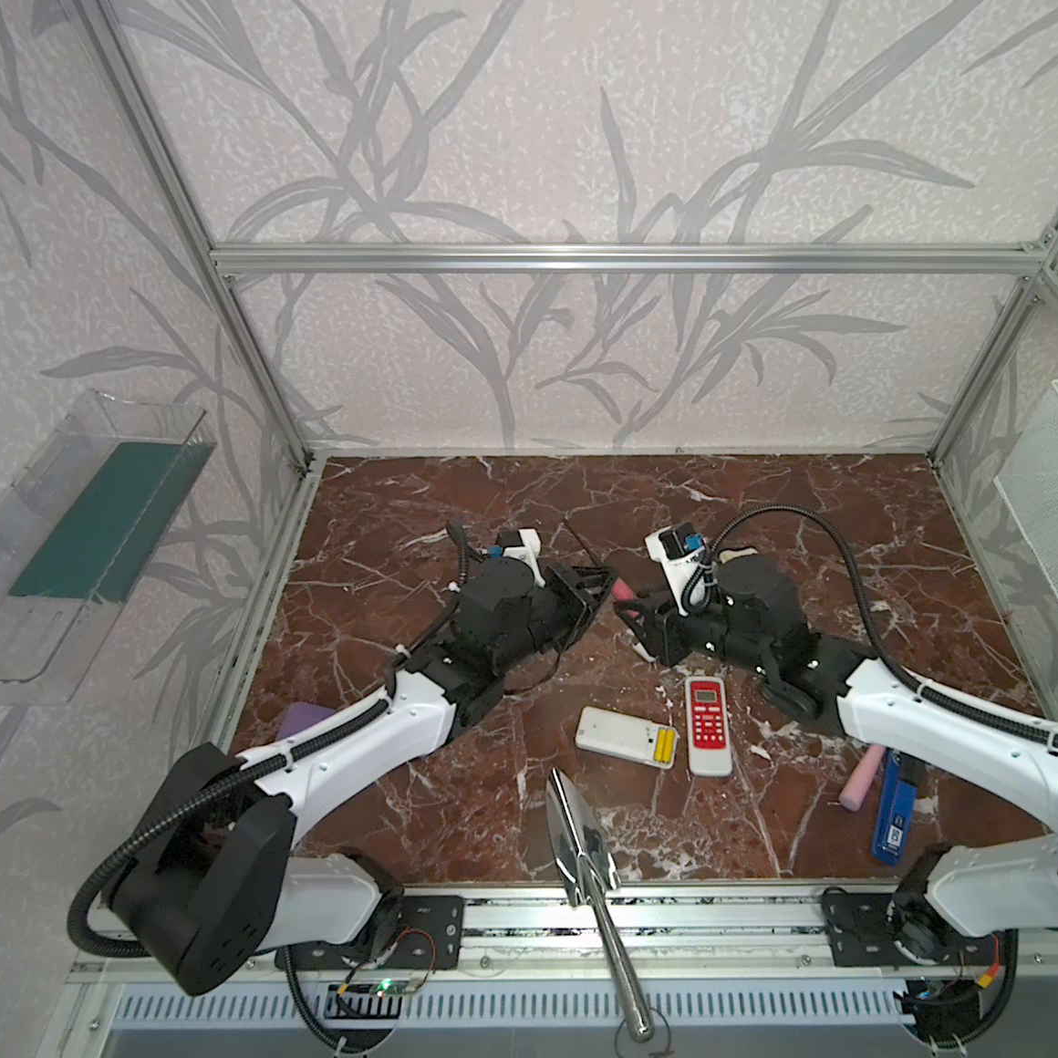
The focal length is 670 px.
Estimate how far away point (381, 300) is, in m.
1.05
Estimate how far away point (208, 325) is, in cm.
100.8
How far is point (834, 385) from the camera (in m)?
1.19
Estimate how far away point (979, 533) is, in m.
1.19
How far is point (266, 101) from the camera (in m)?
0.83
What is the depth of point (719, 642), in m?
0.70
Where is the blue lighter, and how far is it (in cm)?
(895, 801), 81.6 cm
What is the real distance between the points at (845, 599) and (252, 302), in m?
1.03
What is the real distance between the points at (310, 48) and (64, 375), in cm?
46.9
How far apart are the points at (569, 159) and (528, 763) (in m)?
0.80
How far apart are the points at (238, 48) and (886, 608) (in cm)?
113.8
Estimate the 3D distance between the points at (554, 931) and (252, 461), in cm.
85.9
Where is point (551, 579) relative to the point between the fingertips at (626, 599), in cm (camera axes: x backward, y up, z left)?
7.0, 3.1, 8.6
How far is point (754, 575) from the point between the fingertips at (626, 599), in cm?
21.3
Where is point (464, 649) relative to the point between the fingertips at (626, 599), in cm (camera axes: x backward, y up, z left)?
14.4, -3.1, 16.7
